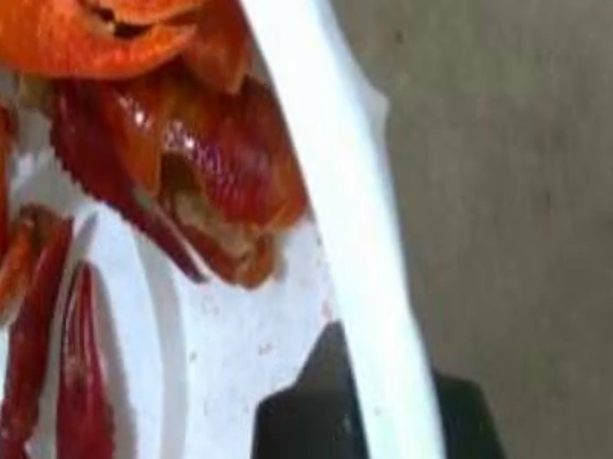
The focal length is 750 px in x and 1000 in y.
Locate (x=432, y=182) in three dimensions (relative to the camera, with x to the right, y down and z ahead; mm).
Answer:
(120, -32, 712)

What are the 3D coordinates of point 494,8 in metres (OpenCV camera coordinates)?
(0.167, -0.146, 0.678)

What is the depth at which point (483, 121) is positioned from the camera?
69.4 cm

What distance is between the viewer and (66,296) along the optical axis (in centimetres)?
18.2

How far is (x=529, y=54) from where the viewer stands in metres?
0.677

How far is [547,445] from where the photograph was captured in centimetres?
72.8

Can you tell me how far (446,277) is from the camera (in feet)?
2.371

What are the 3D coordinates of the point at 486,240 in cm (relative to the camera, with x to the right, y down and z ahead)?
(17.0, 0.9, 70.9)

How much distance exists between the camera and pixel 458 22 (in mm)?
686

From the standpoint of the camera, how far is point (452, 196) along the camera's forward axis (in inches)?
27.97

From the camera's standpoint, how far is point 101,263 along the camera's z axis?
0.595ft

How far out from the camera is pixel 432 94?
0.701 meters
